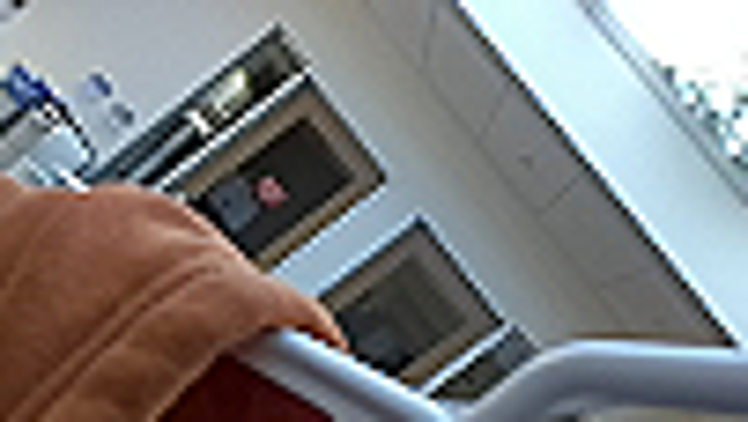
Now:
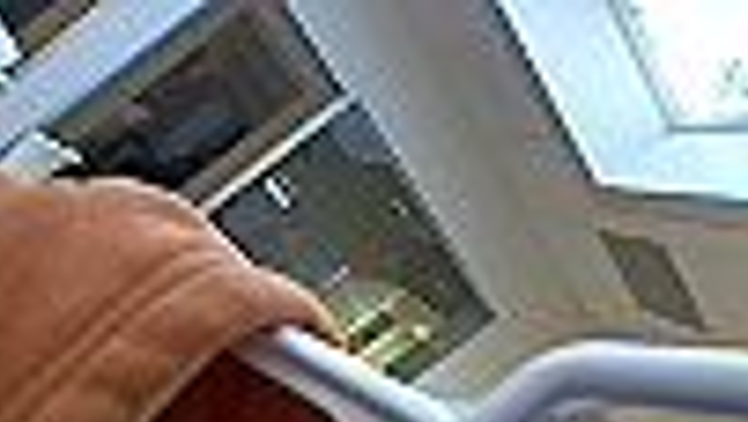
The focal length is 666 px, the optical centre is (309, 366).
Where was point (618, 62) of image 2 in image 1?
out of view
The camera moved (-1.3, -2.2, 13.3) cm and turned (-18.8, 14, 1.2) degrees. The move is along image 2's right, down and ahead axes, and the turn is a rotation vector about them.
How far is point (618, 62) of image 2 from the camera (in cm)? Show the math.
Same point in image 1: out of view, so can't triangulate
Depth ≈ 343.0 cm
